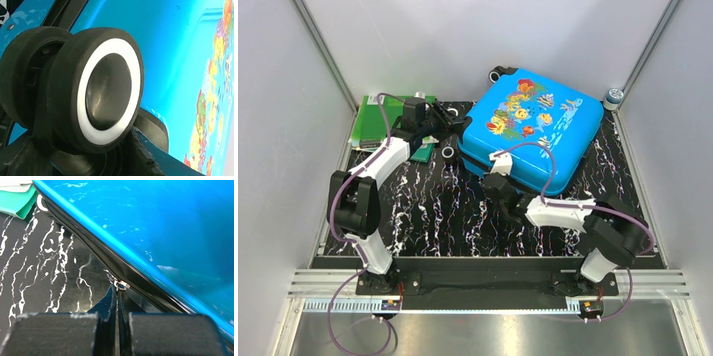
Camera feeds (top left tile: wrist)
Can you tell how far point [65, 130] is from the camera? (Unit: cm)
roughly 10 centimeters
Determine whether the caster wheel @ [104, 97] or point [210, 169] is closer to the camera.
the caster wheel @ [104, 97]
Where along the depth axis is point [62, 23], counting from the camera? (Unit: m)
roughly 0.22 meters
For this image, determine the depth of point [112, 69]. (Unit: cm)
roughly 11 centimeters
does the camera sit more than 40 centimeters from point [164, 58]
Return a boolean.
false
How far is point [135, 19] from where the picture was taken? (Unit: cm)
roughly 20 centimeters
